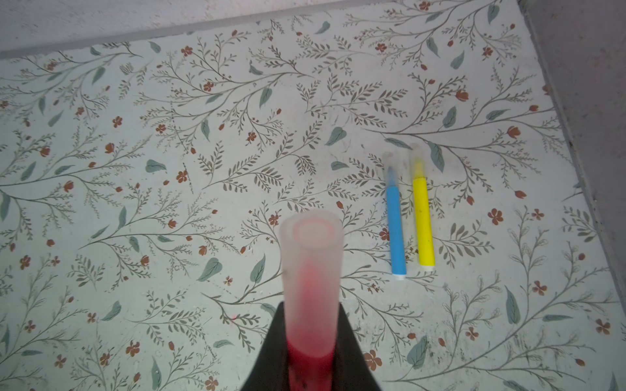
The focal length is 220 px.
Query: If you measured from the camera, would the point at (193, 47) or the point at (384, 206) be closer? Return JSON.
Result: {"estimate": "point at (384, 206)"}
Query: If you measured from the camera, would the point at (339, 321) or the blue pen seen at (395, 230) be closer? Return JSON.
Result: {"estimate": "point at (339, 321)"}
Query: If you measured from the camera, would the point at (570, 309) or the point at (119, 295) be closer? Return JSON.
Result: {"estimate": "point at (570, 309)"}
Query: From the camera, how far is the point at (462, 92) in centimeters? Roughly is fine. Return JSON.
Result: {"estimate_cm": 29}
